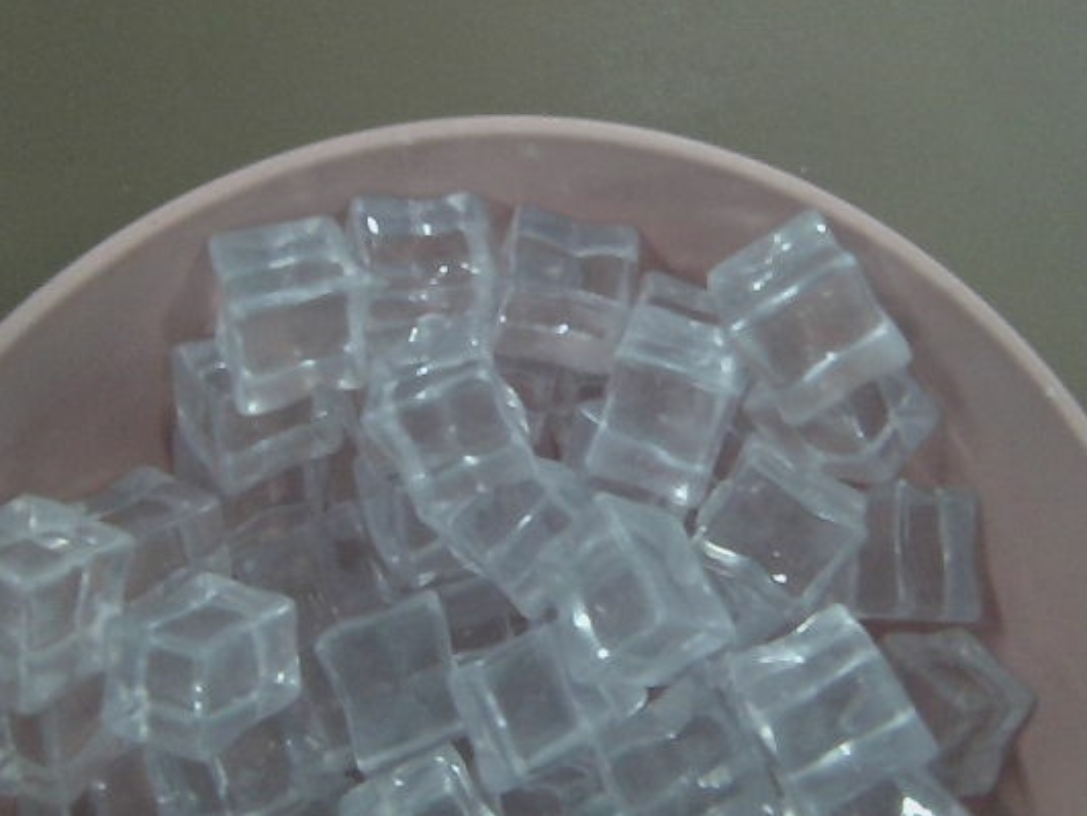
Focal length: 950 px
### Grasp planning: width of the ice located at 814,334? Answer in a sentence.
A gripper closing on the ice located at 814,334 needs an opening of about 1.0 inches.

### Estimate depth: the ice located at 814,334. Answer in a sentence.
The distance from the camera to the ice located at 814,334 is 7.2 inches.

